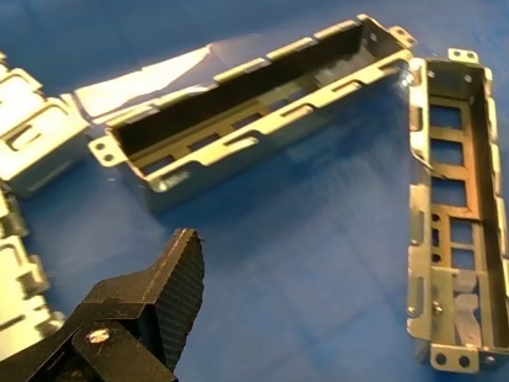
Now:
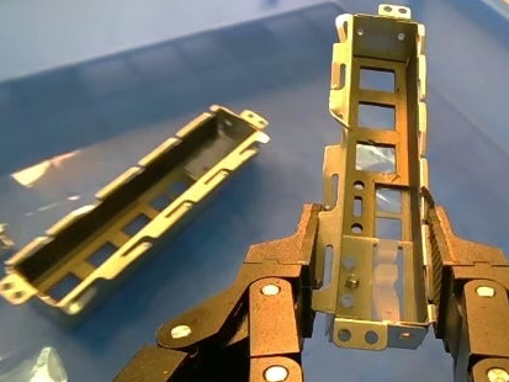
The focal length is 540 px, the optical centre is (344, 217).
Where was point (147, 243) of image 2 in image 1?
[254, 138]
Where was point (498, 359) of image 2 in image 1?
on the gripper
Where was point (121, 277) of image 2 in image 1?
[221, 181]
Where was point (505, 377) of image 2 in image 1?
on the gripper
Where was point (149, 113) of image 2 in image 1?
[238, 16]
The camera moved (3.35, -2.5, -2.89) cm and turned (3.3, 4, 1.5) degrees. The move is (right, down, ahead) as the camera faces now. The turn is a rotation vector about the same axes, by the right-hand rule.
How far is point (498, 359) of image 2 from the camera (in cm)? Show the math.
In image 1: it moves with the camera, so can't triangulate
Estimated depth ≈ 8.8 cm
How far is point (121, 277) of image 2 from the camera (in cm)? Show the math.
In image 1: (221, 181)
Lens distortion: small
Without the rotation = (221, 181) rotated by (-3.3, -4, -1.5) degrees = (180, 216)
Parallax in y = 216 − 277 = -61 px
Pixels from centre = 216 − 217 = -1 px
Depth = (focal length × move down − pixels from centre × move ahead) / parallax = (540 × (-2.5) − (-1) × (-2.89)) / (-61) = (-1350 − 2.89) / (-61) = -1352.89 / (-61) = 22.2 cm
